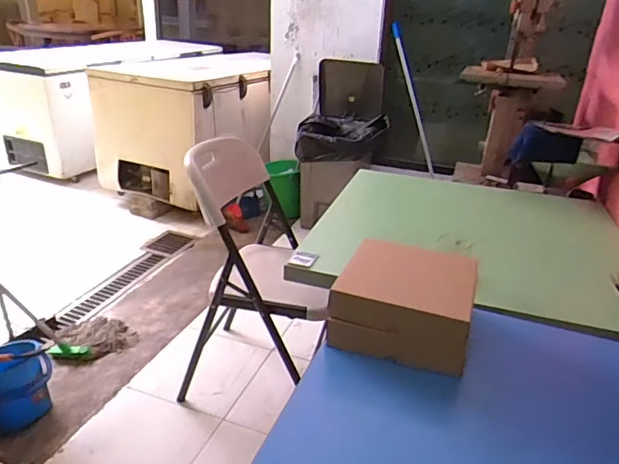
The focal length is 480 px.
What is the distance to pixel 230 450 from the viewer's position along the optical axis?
1483 mm

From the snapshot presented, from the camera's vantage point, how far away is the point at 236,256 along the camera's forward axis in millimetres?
1466

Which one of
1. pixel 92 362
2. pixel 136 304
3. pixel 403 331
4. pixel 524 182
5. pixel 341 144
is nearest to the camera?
pixel 403 331

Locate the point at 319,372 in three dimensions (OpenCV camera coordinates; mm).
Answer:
(16, 222, 764)

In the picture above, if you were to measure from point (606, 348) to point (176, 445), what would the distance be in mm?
1278

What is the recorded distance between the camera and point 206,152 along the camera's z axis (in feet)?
5.440

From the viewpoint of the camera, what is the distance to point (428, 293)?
82.8 centimetres

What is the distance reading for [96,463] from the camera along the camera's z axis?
1499mm

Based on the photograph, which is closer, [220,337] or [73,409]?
[73,409]

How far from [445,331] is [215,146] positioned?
1144 millimetres

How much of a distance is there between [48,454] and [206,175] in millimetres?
1017

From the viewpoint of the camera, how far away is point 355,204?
1.895 meters

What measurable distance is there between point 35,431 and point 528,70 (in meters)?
2.286

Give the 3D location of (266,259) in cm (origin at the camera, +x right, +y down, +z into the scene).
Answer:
(-16.0, 10.4, 182.3)

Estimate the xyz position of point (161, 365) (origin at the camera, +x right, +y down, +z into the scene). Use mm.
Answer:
(-580, 521, 1899)

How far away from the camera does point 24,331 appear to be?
7.000ft

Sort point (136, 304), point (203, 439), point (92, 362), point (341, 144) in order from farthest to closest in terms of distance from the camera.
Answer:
point (341, 144) → point (136, 304) → point (92, 362) → point (203, 439)

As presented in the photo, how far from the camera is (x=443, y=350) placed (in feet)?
2.509

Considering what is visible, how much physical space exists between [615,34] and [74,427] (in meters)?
2.432

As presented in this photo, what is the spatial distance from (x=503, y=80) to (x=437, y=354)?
4.581ft

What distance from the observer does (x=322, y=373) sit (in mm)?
764

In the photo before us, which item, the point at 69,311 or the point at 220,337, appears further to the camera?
the point at 69,311

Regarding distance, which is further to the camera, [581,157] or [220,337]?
[220,337]
